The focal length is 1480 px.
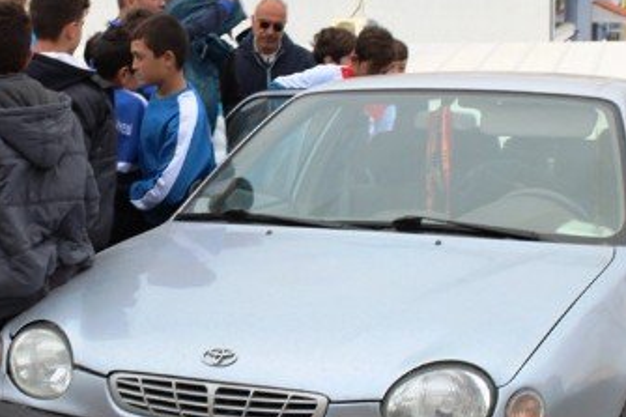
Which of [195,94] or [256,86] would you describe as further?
[256,86]

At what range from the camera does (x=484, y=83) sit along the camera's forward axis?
19.2ft

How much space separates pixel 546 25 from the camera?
136 feet

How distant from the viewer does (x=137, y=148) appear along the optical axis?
6.20 meters

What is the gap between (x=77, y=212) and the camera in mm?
4935

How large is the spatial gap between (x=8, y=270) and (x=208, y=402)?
0.90m

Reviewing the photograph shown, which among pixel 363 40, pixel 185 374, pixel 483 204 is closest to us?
pixel 185 374

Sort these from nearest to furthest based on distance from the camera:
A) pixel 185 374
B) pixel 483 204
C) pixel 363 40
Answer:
pixel 185 374
pixel 483 204
pixel 363 40

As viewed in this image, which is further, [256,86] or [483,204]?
[256,86]

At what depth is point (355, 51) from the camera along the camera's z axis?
766cm

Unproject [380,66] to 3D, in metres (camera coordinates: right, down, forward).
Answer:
(0.34, -0.72, 7.54)

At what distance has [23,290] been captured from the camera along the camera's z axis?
4665 millimetres

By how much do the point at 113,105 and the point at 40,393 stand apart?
1.56 m

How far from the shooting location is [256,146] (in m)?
5.86

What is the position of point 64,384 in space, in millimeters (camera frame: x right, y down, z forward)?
(-746, 529, 4409)

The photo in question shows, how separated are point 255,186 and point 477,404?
1.83 meters

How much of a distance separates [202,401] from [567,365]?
1.02 metres

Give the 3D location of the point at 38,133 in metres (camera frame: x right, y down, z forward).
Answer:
(-0.87, -0.24, 4.65)

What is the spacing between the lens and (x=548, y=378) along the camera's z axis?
13.4ft

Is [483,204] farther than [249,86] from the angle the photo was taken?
No

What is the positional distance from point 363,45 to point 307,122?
177 cm

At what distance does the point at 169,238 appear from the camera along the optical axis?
17.6ft

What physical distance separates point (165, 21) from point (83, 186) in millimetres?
1246
